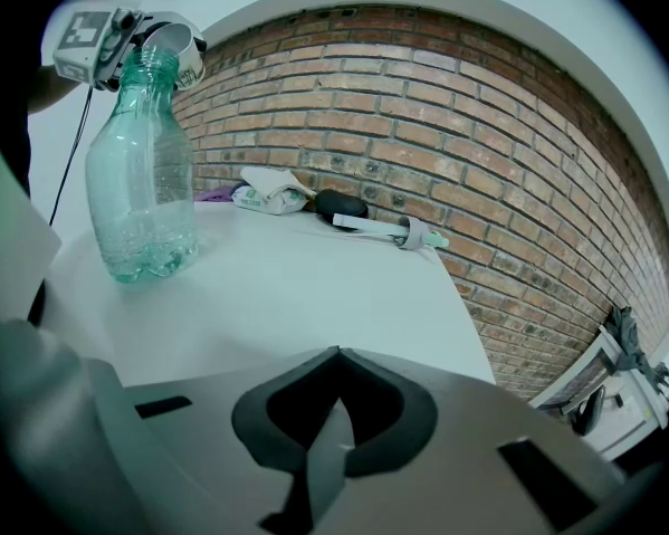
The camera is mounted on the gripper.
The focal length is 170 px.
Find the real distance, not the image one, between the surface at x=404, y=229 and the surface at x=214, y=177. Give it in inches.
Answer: 30 in
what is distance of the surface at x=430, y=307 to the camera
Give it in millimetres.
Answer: 185 mm
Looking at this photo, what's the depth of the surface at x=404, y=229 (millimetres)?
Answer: 338 mm
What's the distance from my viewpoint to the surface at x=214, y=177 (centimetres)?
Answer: 57 cm
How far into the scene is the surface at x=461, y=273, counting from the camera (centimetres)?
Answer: 42 cm
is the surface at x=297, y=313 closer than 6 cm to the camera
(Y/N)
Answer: N
